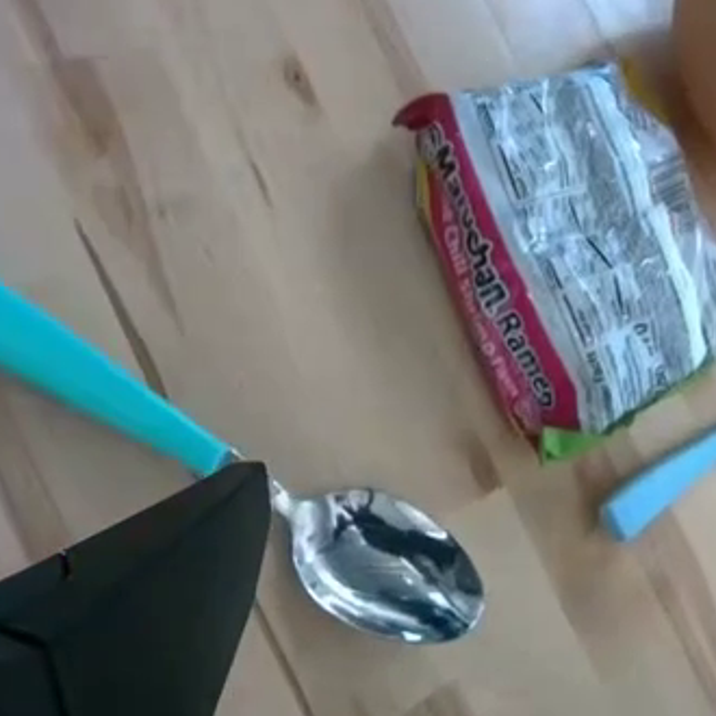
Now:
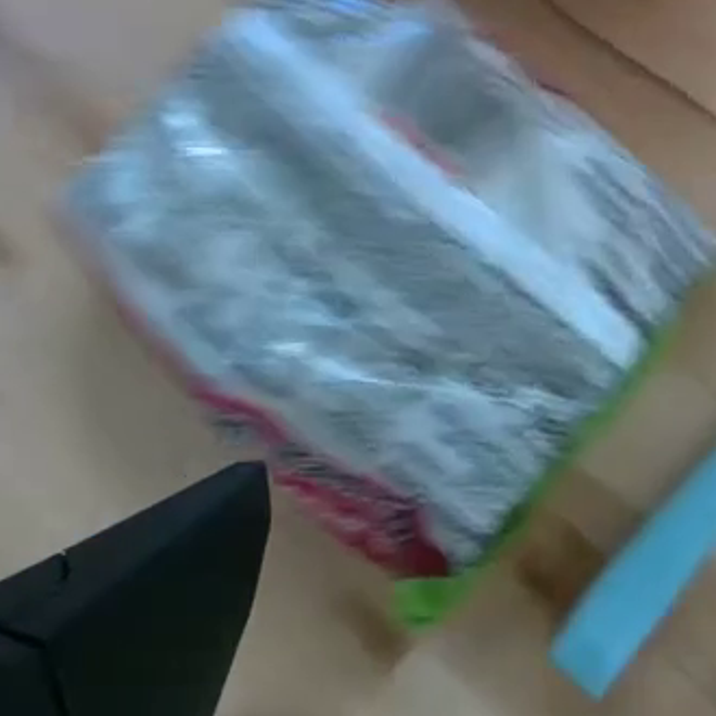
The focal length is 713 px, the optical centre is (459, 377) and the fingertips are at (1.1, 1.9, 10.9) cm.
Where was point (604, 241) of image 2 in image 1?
[707, 300]
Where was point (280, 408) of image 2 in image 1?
[543, 292]
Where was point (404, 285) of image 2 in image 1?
[637, 266]
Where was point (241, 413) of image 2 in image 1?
[514, 283]
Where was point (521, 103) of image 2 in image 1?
[695, 214]
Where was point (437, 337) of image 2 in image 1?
[638, 300]
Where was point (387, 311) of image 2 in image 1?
[625, 274]
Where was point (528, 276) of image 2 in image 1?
[682, 296]
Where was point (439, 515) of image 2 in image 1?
[604, 395]
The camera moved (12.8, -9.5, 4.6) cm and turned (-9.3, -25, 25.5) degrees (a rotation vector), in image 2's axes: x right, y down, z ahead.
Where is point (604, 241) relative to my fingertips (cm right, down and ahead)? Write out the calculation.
Match in image 1: (707, 300)
Lens distortion: small
With the camera's turn undone = (707, 300) rotated by (9.3, 25, -25.5) degrees = (1046, -82)
Disparity in x = 1046 - 604 = 442 px
Pixels from centre = 1046 - 459 = 587 px
Depth = (focal length · move right - pixels from centre · move ahead) / disparity = (713 · 12.8 - 587 · 4.6) / 442 = (9126.4 - 2700.2) / 442 = 6426.2 / 442 = 14.5 cm
Right of the camera = (x - centre x) · depth / focal length = (604 - 459) · 14.5 / 713 = 2.9 cm
Down from the camera = (y - centre y) · depth / focal length = (241 - 377) · 14.5 / 713 = -2.8 cm
Offset = (right, down, depth) - fingertips = (2.9, -2.8, 14.5) - (1.1, 1.9, 10.9) = (1.8, -4.7, 3.6) cm
Between the fingers? no
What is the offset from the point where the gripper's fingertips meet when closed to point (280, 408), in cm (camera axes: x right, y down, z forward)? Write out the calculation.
Match in image 1: (543, 292)
Lens distortion: small
With the camera's turn undone = (543, 292) rotated by (9.3, 25, -25.5) degrees = (812, 39)
Disparity in x = 812 - 280 = 532 px
Pixels from centre = 812 - 459 = 353 px
Depth = (focal length · move right - pixels from centre · move ahead) / disparity = (713 · 12.8 - 353 · 4.6) / 532 = (9126.4 - 1623.8) / 532 = 7502.6 / 532 = 14.1 cm
Right of the camera = (x - centre x) · depth / focal length = (280 - 459) · 14.1 / 713 = -3.5 cm
Down from the camera = (y - centre y) · depth / focal length = (408 - 377) · 14.1 / 713 = 0.6 cm
Offset = (right, down, depth) - fingertips = (-3.5, 0.6, 14.1) - (1.1, 1.9, 10.9) = (-4.6, -1.3, 3.2) cm
Between the fingers? no
